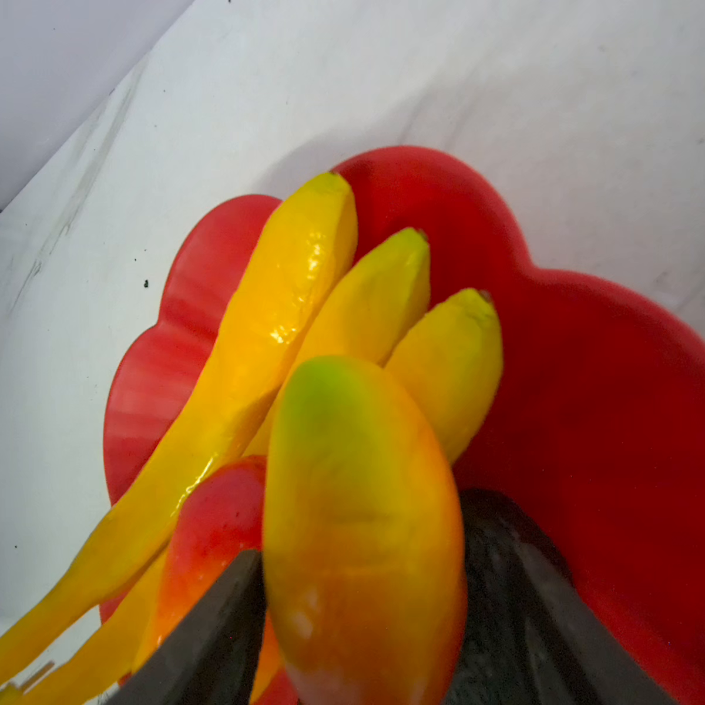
- How far laterally do the gripper fingers have to travel to be aligned with the red scalloped fruit bowl at (618, 427)? A rough figure will do. Don't use digits.
- right: six centimetres
- Would the gripper have to move left or right to meet the yellow bananas at (276, 316)?
- left
- Suppose you drive the end effector forward by 4 centimetres. Would you still come up short of the yellow bananas at (276, 316)? (yes/no)
- yes
- how far is the red scalloped fruit bowl at (618, 427) in front of gripper along the direction its pointing
A rough figure will do. Don't use digits.
- two centimetres
- In the gripper's own coordinates, how far up or down is the red scalloped fruit bowl at (618, 427) from its approach axis? A rough figure will do. Don't use digits.
- up: two centimetres
